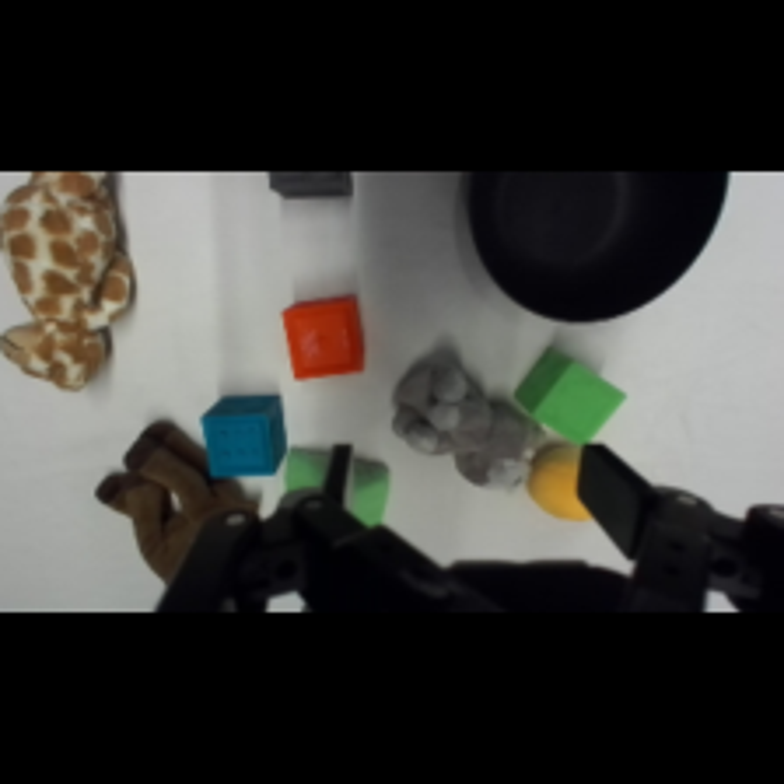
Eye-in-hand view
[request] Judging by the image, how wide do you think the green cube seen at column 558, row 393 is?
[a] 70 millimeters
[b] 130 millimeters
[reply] a
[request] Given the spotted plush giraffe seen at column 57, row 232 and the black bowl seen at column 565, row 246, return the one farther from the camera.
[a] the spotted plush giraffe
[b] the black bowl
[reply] b
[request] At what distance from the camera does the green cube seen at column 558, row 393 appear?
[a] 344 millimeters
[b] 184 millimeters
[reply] a
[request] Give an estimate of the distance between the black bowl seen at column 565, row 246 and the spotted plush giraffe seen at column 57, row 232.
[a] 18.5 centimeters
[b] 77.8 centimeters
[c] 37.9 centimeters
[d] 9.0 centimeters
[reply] c
